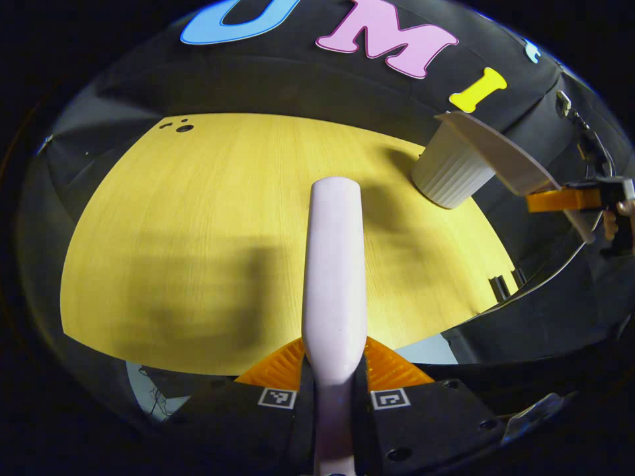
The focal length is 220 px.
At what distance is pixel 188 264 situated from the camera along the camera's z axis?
0.852 ft

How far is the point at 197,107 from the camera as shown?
1.634 ft

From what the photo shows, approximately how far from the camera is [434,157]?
0.440m

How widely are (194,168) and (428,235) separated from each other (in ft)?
1.750

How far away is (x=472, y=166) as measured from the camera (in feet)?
1.191

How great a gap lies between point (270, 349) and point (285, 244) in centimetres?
17.4

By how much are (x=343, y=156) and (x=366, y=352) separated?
1.735ft

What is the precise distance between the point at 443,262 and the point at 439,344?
44.57 inches

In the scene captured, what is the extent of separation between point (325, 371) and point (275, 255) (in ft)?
0.758

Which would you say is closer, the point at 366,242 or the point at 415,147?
the point at 366,242

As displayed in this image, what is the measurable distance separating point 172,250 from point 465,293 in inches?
21.68

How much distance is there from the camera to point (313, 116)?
24.69 inches

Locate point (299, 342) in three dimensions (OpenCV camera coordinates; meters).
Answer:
(-0.013, 0.078, 0.124)

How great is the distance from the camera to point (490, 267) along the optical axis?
0.432m

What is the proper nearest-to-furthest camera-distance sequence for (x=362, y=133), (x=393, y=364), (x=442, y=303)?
(x=393, y=364)
(x=442, y=303)
(x=362, y=133)

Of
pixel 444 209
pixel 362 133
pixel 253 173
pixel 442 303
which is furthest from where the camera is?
pixel 362 133

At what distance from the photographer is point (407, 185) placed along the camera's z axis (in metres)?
0.523

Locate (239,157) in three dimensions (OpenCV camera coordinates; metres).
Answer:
(-0.180, -0.208, 0.425)

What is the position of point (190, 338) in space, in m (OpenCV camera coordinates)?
(-0.162, 0.141, 0.201)

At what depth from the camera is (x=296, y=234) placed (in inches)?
13.36

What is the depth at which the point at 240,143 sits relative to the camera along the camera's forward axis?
18.13 inches

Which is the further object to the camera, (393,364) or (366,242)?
(366,242)

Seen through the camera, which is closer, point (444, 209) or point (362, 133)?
point (444, 209)
